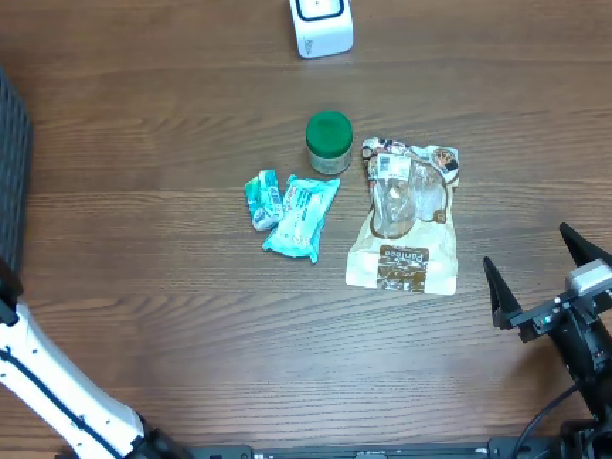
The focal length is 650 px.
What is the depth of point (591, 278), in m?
0.73
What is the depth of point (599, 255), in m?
0.70
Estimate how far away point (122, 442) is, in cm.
66.1
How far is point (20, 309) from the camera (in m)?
0.61
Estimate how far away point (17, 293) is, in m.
0.59
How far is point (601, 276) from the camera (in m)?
0.71
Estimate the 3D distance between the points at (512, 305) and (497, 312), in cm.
4.9
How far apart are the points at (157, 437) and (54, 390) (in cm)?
13.4
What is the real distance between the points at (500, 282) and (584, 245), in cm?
10.1
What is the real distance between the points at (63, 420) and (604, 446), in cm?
53.1
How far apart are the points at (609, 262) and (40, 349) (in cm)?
58.1
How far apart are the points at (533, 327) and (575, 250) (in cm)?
12.3
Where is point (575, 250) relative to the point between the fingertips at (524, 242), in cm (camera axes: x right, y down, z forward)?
5.9, 0.8, 0.1
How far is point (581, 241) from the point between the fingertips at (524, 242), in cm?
6.1
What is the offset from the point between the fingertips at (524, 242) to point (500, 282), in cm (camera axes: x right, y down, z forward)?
-3.6, 4.1, -3.3
